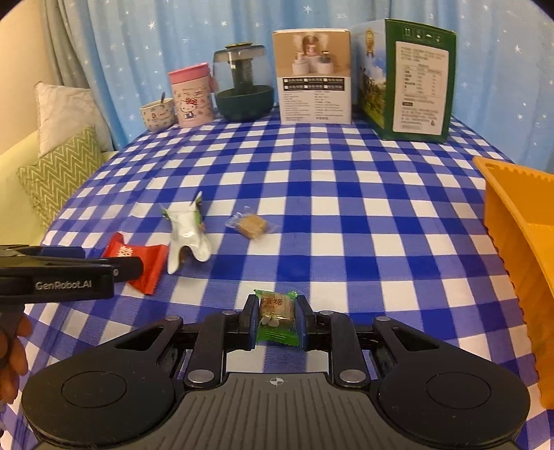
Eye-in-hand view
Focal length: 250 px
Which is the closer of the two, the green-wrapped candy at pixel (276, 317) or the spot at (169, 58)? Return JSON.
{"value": "green-wrapped candy at pixel (276, 317)"}

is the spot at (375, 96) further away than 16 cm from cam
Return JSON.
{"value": true}

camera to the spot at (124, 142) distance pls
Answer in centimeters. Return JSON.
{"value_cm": 107}

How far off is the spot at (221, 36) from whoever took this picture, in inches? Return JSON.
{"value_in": 24}

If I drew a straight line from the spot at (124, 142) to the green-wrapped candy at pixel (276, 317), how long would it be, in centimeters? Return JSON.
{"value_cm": 132}

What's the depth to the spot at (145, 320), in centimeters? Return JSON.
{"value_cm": 18}

